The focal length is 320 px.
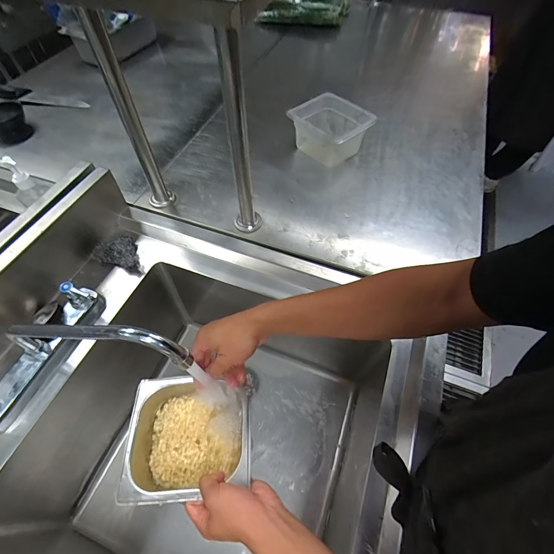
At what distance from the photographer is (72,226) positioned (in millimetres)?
655

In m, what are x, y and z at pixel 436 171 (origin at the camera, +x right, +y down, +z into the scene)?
(0.383, -0.253, 0.771)

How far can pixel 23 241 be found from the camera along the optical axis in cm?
55.0

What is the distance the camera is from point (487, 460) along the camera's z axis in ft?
0.866

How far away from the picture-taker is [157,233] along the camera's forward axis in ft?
2.334

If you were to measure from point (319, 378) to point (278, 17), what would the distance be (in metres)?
1.325

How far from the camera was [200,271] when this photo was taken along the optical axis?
0.657 metres

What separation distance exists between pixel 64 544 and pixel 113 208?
63.3cm

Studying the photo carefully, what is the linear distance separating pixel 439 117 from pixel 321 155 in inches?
15.15

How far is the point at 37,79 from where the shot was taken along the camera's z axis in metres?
1.094

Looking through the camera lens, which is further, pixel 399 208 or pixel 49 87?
pixel 49 87

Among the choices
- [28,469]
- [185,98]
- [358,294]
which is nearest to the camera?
[358,294]

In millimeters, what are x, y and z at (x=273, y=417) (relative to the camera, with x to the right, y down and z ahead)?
(-8, 334, 767)

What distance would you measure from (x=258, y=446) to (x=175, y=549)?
0.784ft

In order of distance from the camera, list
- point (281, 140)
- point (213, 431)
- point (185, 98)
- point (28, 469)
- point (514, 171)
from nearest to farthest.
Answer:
point (213, 431) < point (28, 469) < point (281, 140) < point (185, 98) < point (514, 171)

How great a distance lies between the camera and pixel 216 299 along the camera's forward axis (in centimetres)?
73.1

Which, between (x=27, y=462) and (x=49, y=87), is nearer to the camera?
(x=27, y=462)

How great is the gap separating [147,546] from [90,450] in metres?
0.226

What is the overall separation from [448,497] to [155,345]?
1.066 ft

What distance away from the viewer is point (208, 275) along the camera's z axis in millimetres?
655

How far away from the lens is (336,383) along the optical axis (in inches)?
31.90

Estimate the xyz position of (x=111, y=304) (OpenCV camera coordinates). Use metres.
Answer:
(-0.341, 0.057, 0.661)
